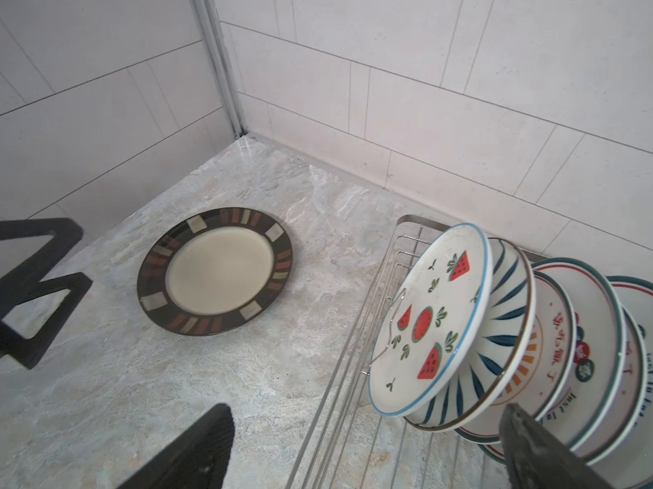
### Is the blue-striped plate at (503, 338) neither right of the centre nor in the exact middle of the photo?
no

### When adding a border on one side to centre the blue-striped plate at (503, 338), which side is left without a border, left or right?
left

